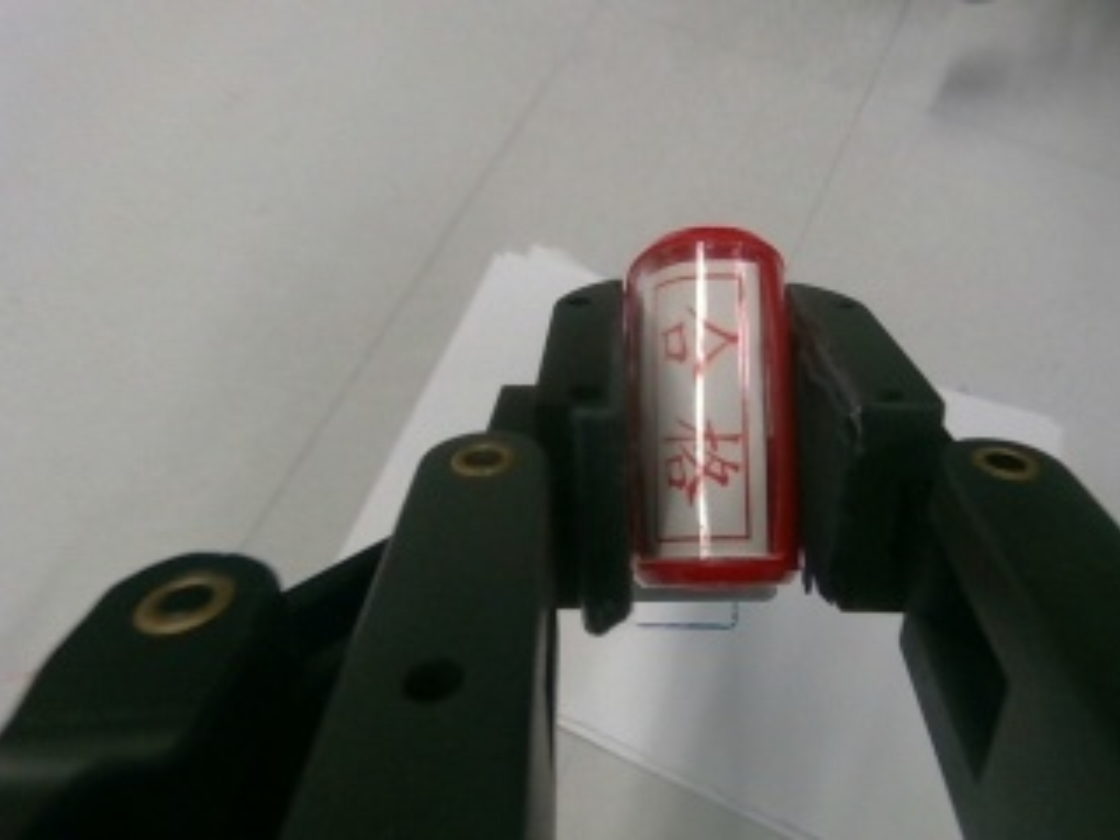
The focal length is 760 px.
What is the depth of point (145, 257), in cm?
21.2
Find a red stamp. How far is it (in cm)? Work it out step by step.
Position in the image: (708, 407)
Endpoints: (704, 228), (717, 585)
Size in the image = √((717 - 704)² + (585 - 228)²) = 357 px
Actual size ≈ 4.8 cm
Distance = focal length × actual size / size in the image = 760 × 4.8 / 357 = 10.2 cm
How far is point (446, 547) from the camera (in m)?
0.066
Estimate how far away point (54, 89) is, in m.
0.236
